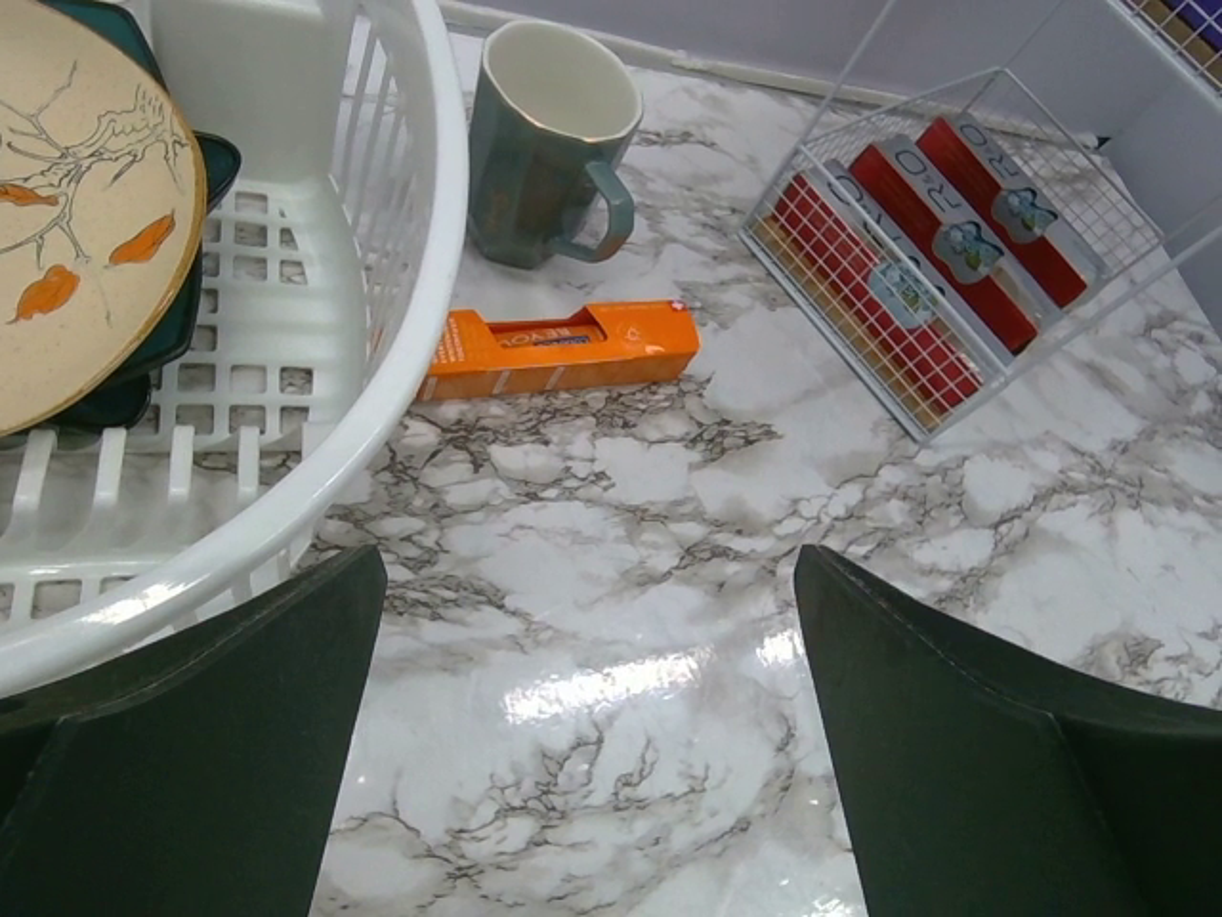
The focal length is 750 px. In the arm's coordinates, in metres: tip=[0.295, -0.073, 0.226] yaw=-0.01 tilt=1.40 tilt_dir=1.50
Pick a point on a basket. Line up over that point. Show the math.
Basket: at (138, 533)
Going straight down, the gripper lands at: (435, 737)
Error right in the picture ~ -0.131 m
Error up in the picture ~ 0.070 m
Picture right, in the arm's axes = (cos(yaw), sin(yaw)) = (cos(-0.01), sin(-0.01)) = (1.000, -0.010)
Picture up, in the arm's axes = (-sin(yaw), cos(yaw)) = (0.010, 1.000)
Move = error right * picture right + error up * picture up = -0.131 * (1.000, -0.010) + 0.070 * (0.010, 1.000) = (-0.130, 0.071) m
New position = tip + move = (0.295, -0.073) + (-0.130, 0.071) = (0.165, -0.002) m
Distance to move = sqrt((-0.130)**2 + 0.071**2) = 0.148 m
Lined up to begin with (within 0.02 m)? 0.148 >= 0.02, so no
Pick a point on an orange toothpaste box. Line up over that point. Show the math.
Orange toothpaste box: at (613, 342)
Going straight down, the gripper lands at: (435, 737)
Error right in the picture ~ 0.067 m
Error up in the picture ~ 0.202 m
Picture right, in the arm's axes = (cos(yaw), sin(yaw)) = (cos(-0.01), sin(-0.01)) = (1.000, -0.010)
Picture up, in the arm's axes = (-sin(yaw), cos(yaw)) = (0.010, 1.000)
Move = error right * picture right + error up * picture up = 0.067 * (1.000, -0.010) + 0.202 * (0.010, 1.000) = (0.069, 0.201) m
New position = tip + move = (0.295, -0.073) + (0.069, 0.201) = (0.364, 0.128) m
Distance to move = sqrt(0.069**2 + 0.201**2) = 0.213 m
Lined up to begin with (within 0.02 m)? 0.213 >= 0.02, so no
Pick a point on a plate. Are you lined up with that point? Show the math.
Plate: at (100, 153)
Going straight down, the gripper lands at: (435, 737)
Error right in the picture ~ -0.170 m
Error up in the picture ~ 0.202 m
Picture right, in the arm's axes = (cos(yaw), sin(yaw)) = (cos(-0.01), sin(-0.01)) = (1.000, -0.010)
Picture up, in the arm's axes = (-sin(yaw), cos(yaw)) = (0.010, 1.000)
Move = error right * picture right + error up * picture up = -0.170 * (1.000, -0.010) + 0.202 * (0.010, 1.000) = (-0.168, 0.204) m
New position = tip + move = (0.295, -0.073) + (-0.168, 0.204) = (0.127, 0.131) m
Distance to move = sqrt((-0.168)**2 + 0.204**2) = 0.264 m
Lined up (within 0.02 m)? 0.264 >= 0.02, so no
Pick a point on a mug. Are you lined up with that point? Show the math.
Mug: at (524, 214)
Going straight down, the gripper lands at: (435, 737)
Error right in the picture ~ 0.009 m
Error up in the picture ~ 0.257 m
Picture right, in the arm's axes = (cos(yaw), sin(yaw)) = (cos(-0.01), sin(-0.01)) = (1.000, -0.010)
Picture up, in the arm's axes = (-sin(yaw), cos(yaw)) = (0.010, 1.000)
Move = error right * picture right + error up * picture up = 0.009 * (1.000, -0.010) + 0.257 * (0.010, 1.000) = (0.012, 0.257) m
New position = tip + move = (0.295, -0.073) + (0.012, 0.257) = (0.307, 0.184) m
Distance to move = sqrt(0.012**2 + 0.257**2) = 0.257 m
Lined up (within 0.02 m)? 0.257 >= 0.02, so no
